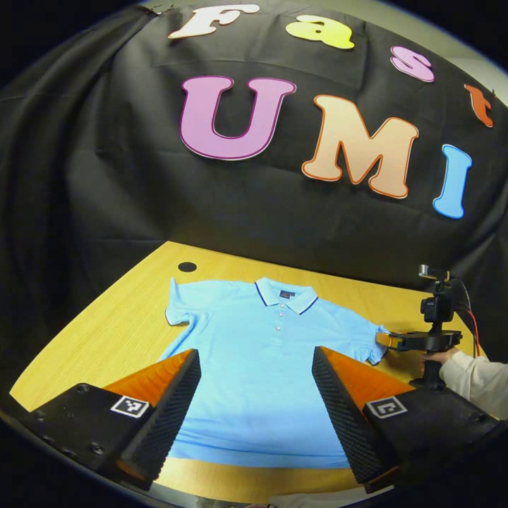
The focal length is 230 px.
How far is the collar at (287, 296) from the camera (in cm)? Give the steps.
Actual size ~ 14.4 cm
Edges: (257, 290), (314, 302)
Size in the image = sqrt((314 - 257)**2 + (302 - 290)**2) = 58 px
Depth = focal length * actual size / size in the image = 230 * 14.4 / 58 = 57.1 cm
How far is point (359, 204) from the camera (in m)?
0.567
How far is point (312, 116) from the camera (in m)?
0.465
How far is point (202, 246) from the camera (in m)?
0.698
